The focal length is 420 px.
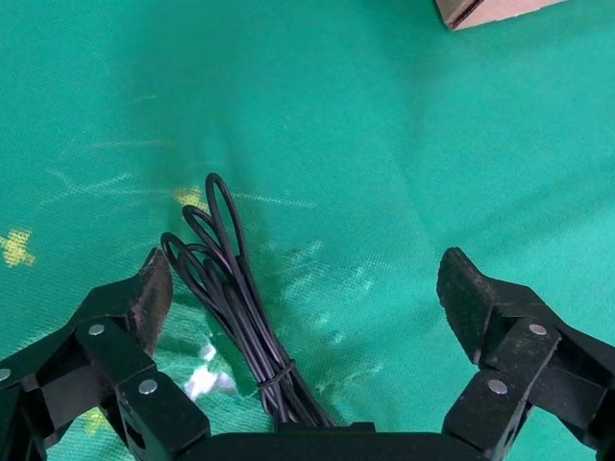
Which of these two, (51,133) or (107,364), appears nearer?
(107,364)

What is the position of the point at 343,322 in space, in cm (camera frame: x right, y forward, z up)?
(1.5, 18.2, -4.0)

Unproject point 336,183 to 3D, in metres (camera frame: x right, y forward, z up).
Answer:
(0.013, 0.193, 0.021)

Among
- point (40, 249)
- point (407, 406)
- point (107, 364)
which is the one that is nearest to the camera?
point (107, 364)

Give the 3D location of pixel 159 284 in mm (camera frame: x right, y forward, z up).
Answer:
(-46, 127, -17)

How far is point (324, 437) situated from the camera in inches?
2.71

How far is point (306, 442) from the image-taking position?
6.8 cm

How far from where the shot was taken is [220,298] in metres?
0.161

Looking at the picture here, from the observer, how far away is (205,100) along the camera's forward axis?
0.179 m

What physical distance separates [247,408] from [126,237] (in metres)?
0.083

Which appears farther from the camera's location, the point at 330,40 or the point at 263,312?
the point at 330,40

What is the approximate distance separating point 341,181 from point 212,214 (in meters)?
0.062

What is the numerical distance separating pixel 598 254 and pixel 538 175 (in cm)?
5.5

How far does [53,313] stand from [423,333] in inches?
6.08

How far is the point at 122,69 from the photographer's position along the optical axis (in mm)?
170

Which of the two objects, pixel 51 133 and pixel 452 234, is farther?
pixel 452 234

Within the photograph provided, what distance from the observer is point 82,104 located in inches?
6.38

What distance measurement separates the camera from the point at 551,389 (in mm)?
103

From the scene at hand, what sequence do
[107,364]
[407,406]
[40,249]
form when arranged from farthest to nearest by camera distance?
[407,406] → [40,249] → [107,364]

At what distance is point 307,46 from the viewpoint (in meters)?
0.200

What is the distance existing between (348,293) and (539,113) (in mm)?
154

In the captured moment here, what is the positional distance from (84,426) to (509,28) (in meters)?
0.286

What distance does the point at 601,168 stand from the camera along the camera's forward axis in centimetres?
25.0
